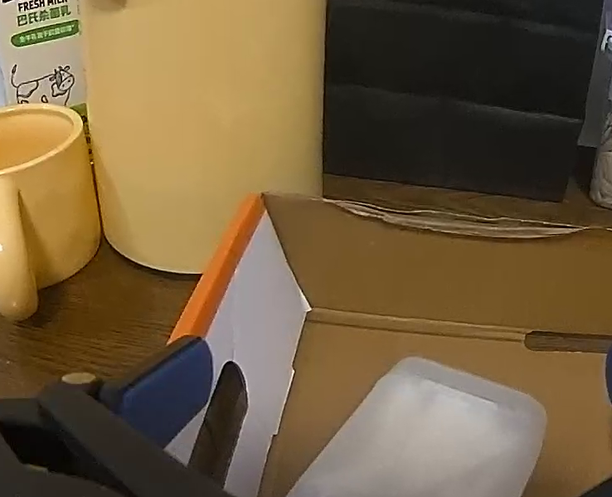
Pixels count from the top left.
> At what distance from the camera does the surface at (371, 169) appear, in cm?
approx. 44.4 cm
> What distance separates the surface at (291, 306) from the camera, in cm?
approx. 29.1 cm
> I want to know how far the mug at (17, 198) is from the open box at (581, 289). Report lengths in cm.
approx. 27.8 cm
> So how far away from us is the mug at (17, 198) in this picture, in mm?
approx. 285 mm
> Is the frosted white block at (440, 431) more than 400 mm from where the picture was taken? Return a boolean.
false
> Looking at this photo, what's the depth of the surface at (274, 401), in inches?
approx. 10.0 in
